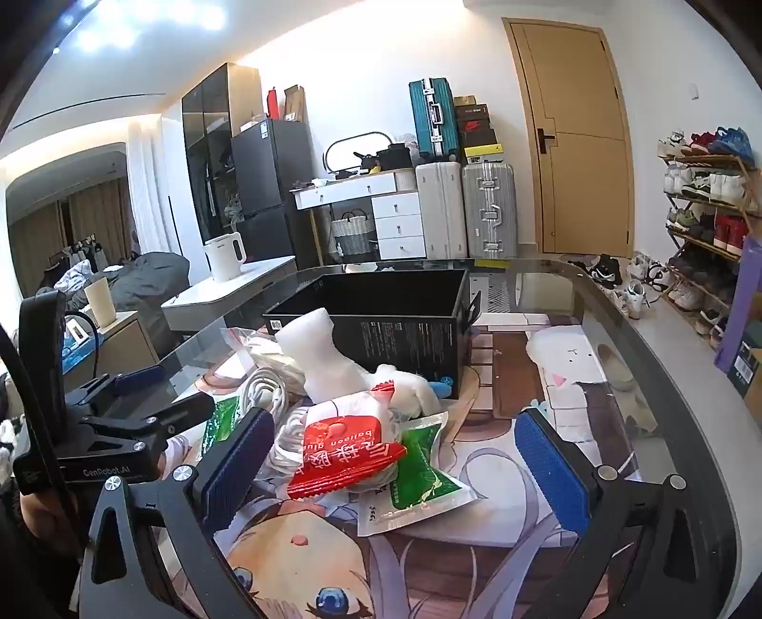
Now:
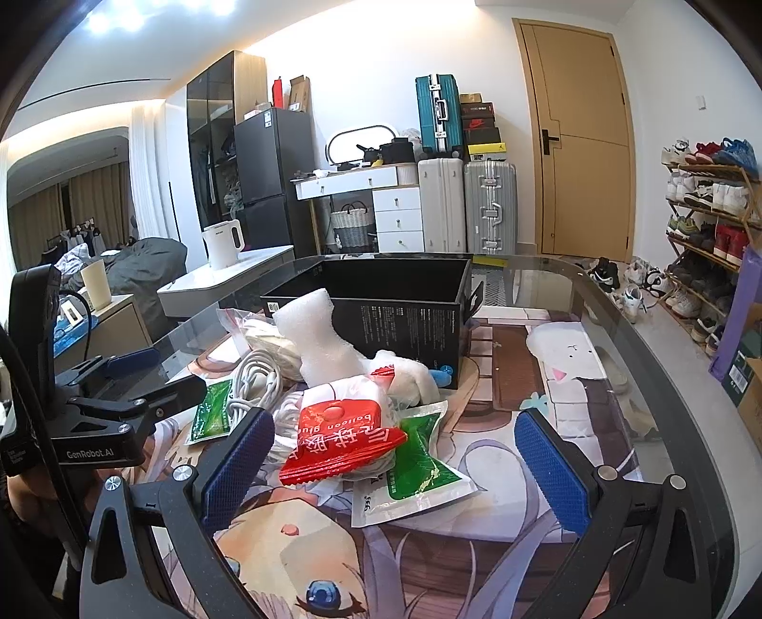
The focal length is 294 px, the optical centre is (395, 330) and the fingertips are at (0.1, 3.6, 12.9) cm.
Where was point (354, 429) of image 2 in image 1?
[356, 445]
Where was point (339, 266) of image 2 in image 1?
[340, 281]
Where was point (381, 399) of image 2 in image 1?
[382, 415]
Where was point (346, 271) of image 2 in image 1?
[347, 285]
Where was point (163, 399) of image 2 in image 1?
[173, 416]
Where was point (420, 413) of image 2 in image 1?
[421, 425]
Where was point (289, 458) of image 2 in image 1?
[296, 473]
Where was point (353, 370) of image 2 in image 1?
[355, 386]
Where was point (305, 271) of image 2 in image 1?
[307, 286]
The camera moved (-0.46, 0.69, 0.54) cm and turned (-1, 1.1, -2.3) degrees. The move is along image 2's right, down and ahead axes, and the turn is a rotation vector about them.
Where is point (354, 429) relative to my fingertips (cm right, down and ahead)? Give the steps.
Match in image 1: (356, 445)
Lens distortion: small
With the camera's turn undone = (356, 445) rotated by (1, -1.1, 2.3) degrees = (346, 438)
Shift in y = 438 - 429 = 9 px, too small to triangulate
Depth by eye ≈ 12.1 cm
Right of the camera ≈ -1.8 cm
Down from the camera ≈ 4.3 cm
Offset = (right, down, depth) - fingertips = (-1.8, 4.3, 12.1) - (0.1, 3.6, 12.9) = (-1.9, 0.7, -0.8) cm
Between the fingers? yes
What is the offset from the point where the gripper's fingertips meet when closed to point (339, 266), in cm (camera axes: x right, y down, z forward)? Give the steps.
Match in image 1: (340, 281)
Lens distortion: small
With the camera's turn undone = (340, 281) rotated by (1, -1.1, 2.3) degrees = (336, 273)
Shift in y = 273 - 266 = 7 px, too small to triangulate
Depth by eye ≈ 32.9 cm
Right of the camera ≈ -6.4 cm
Down from the camera ≈ -7.3 cm
Offset = (right, down, depth) - fingertips = (-6.4, -7.3, 32.9) - (0.1, 3.6, 12.9) = (-6.5, -10.9, 20.0) cm
Between the fingers? no
